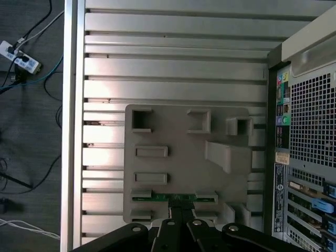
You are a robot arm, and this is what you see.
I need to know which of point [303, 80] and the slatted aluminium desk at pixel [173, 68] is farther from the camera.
the slatted aluminium desk at pixel [173, 68]
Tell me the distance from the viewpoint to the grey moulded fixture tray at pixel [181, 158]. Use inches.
~14.2 in
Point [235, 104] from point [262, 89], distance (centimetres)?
~5.7 cm
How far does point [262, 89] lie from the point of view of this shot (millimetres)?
~372 mm
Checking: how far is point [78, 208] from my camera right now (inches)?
~14.3 in
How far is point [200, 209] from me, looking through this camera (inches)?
~14.3 in
